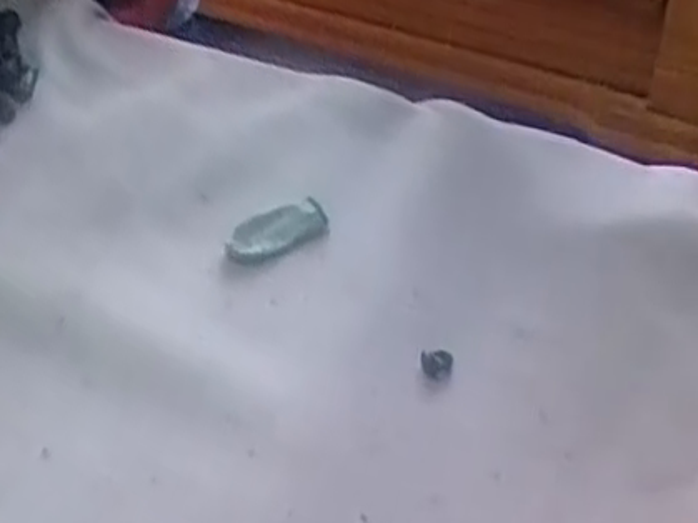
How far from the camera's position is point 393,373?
1.511 feet

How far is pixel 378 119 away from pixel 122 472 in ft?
0.965

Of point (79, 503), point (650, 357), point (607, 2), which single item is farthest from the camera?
point (607, 2)

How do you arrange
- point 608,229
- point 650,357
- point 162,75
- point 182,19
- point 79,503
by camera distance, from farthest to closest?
1. point 182,19
2. point 162,75
3. point 608,229
4. point 650,357
5. point 79,503

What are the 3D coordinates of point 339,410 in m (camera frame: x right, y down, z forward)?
(-0.004, 0.067, 0.442)

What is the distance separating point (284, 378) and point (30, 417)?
11.3 centimetres

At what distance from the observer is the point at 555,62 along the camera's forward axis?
138.9 centimetres

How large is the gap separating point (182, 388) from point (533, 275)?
0.599ft

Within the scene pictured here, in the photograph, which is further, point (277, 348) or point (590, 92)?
point (590, 92)

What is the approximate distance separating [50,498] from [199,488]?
0.061 m

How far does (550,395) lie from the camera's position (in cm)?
44.9

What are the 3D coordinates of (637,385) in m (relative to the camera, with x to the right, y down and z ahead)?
(0.130, 0.056, 0.443)

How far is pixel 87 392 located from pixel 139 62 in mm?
278

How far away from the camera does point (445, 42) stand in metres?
1.447

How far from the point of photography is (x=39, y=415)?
0.437m

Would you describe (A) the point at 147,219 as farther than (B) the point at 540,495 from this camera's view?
Yes

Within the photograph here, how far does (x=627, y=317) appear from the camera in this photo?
0.469 meters

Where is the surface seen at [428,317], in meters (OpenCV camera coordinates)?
(0.039, 0.028, 0.485)

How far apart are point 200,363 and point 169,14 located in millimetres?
566

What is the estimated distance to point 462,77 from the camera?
1522 mm

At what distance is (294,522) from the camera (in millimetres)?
400

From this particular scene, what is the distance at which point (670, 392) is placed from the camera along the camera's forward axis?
17.27 inches

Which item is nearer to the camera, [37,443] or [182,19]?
[37,443]
